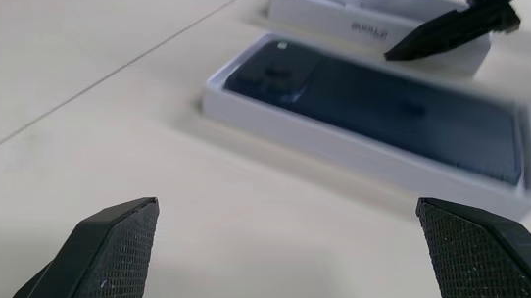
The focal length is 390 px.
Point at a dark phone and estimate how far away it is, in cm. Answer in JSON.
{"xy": [270, 76], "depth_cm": 22.2}
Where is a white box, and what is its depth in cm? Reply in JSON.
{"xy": [430, 178], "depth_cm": 18.3}
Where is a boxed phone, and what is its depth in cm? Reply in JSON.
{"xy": [510, 196], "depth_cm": 17.5}
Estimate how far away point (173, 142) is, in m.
0.209
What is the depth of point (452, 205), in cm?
9.2
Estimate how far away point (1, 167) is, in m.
0.179
